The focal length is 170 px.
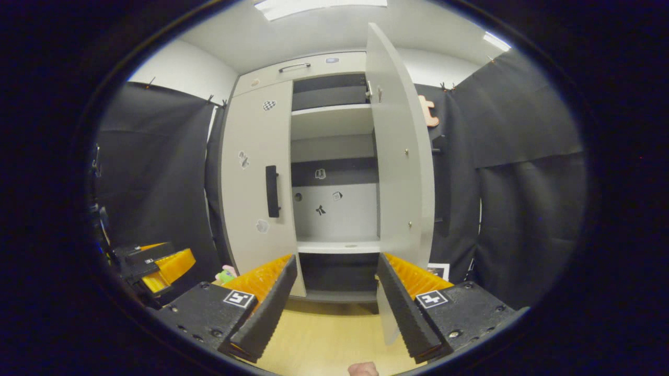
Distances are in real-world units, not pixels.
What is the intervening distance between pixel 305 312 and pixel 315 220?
19.13 inches

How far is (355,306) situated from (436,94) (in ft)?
4.90

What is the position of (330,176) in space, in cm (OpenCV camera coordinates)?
(-2.3, -7.3, 68.4)

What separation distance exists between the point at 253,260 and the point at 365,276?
0.45 meters

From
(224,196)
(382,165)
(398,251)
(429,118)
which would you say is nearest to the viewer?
(398,251)

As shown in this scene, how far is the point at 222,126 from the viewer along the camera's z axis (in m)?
0.44

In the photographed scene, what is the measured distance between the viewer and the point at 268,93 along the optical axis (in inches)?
16.63

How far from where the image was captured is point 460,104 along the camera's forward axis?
0.76 metres

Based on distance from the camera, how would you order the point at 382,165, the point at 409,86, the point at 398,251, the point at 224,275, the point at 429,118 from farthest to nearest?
the point at 429,118
the point at 224,275
the point at 382,165
the point at 398,251
the point at 409,86

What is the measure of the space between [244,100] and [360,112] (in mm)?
396

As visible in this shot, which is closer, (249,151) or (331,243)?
(249,151)

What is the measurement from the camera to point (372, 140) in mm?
636

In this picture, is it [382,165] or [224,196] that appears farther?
[224,196]

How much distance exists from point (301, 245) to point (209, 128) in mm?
1178

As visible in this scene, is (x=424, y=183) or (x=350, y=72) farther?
(x=350, y=72)

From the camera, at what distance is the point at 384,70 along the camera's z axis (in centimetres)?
20.3

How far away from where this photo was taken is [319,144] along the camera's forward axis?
2.225 feet

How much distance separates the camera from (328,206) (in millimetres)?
697

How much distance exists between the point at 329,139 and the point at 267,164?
13.04 inches

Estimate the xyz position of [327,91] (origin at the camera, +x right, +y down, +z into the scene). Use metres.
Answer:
(-0.029, -0.419, 0.515)

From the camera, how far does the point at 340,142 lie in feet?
2.17

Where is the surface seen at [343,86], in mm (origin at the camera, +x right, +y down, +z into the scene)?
(26, -422, 482)

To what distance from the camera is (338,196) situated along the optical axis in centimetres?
68.6
